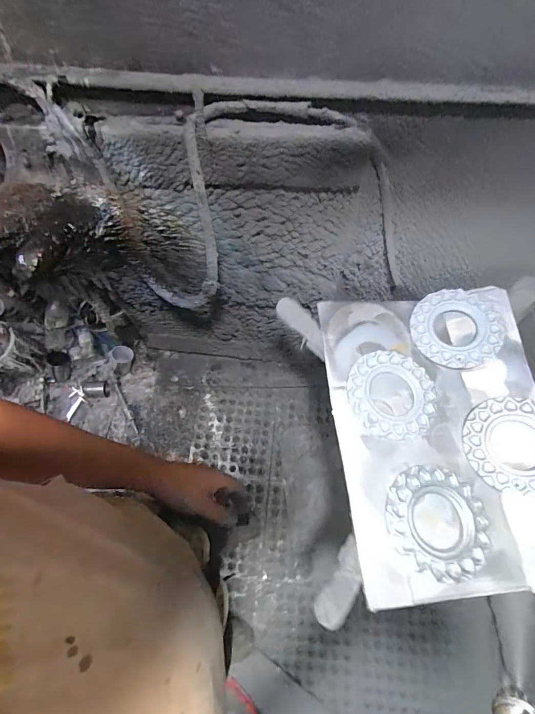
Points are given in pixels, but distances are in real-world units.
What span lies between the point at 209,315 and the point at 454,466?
2.545ft

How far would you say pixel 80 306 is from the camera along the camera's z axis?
1303mm

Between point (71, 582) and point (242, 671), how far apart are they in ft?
3.891

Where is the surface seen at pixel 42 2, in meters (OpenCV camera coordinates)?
(-0.318, -0.501, 0.517)

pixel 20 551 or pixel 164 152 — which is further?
pixel 164 152

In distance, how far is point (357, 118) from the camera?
1.889ft

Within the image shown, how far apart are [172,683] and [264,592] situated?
3.337 ft

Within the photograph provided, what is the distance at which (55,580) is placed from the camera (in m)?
0.226

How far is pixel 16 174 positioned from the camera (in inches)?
27.16

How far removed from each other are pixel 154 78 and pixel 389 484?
726 millimetres

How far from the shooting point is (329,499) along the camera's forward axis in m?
1.256

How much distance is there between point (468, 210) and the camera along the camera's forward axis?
2.410ft

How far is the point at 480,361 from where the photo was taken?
68.0cm

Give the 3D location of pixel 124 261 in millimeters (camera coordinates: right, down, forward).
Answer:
(-310, -206, 793)

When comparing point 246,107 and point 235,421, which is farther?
point 235,421

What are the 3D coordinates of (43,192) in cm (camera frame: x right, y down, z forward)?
(-41.8, -30.7, 68.3)

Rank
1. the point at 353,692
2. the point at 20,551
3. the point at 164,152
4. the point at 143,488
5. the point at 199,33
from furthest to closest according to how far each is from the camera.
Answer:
1. the point at 353,692
2. the point at 164,152
3. the point at 199,33
4. the point at 143,488
5. the point at 20,551

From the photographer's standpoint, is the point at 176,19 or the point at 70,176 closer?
the point at 176,19

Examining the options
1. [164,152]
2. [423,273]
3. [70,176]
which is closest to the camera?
[164,152]

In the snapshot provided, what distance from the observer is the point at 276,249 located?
828 mm

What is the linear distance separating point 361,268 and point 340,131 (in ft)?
1.162

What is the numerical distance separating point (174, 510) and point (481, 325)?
63.4 cm

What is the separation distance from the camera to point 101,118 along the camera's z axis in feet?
2.040
